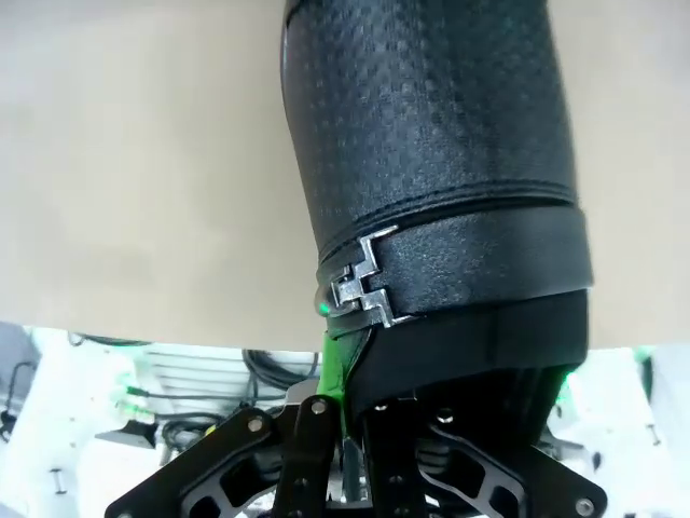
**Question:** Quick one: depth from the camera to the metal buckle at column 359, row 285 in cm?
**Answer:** 9.5

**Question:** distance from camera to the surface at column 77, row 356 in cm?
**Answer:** 45.7

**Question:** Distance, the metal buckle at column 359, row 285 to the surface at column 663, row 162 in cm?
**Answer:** 21.5

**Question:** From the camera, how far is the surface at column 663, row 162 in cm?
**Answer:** 17.3

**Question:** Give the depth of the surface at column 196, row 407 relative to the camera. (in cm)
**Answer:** 59.5

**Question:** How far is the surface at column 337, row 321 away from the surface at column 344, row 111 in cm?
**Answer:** 5.5

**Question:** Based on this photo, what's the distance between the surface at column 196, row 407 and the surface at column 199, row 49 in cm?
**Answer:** 58.6

